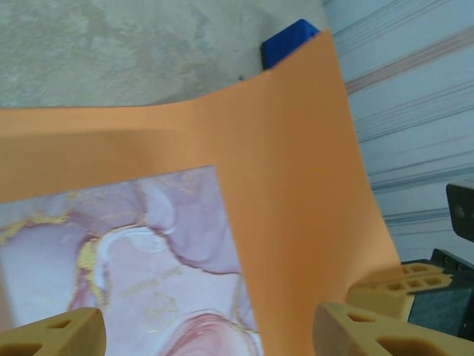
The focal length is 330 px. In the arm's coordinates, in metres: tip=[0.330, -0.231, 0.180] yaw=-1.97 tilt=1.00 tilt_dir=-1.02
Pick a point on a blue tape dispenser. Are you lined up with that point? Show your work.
Blue tape dispenser: at (289, 40)
Where the gripper would land if lowered vertically: (35, 306)
Gap right in the picture ≈ 0.238 m
Gap up in the picture ≈ 0.322 m
Picture right, in the arm's axes = (cos(yaw), sin(yaw)) = (cos(-1.97), sin(-1.97)) = (-0.389, -0.921)
Picture up, in the arm's axes = (-sin(yaw), cos(yaw)) = (0.921, -0.389)
Move = gap right * picture right + gap up * picture up = 0.238 * (-0.389, -0.921) + 0.322 * (0.921, -0.389) = (0.204, -0.344) m
Target = tip + move = (0.330, -0.231) + (0.204, -0.344) = (0.534, -0.575) m
Length of the move = sqrt(0.204^2 + (-0.344)^2) = 0.400 m
Lined up (within 0.02 m)? 0.400 >= 0.02, so no
